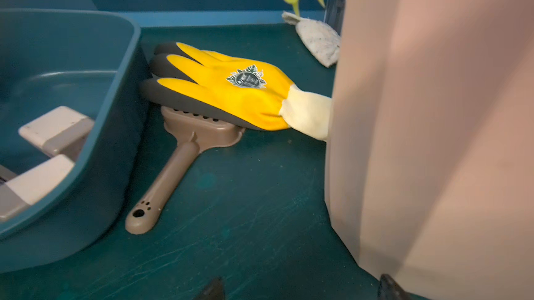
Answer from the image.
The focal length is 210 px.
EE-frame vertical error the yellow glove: up: 6.2cm
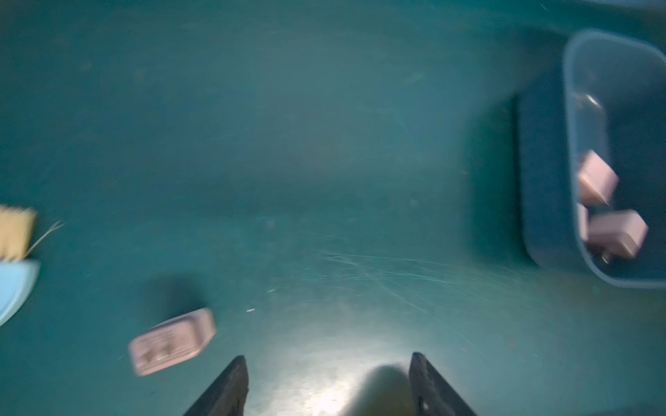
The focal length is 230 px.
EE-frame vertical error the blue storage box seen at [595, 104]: up: 7.8cm
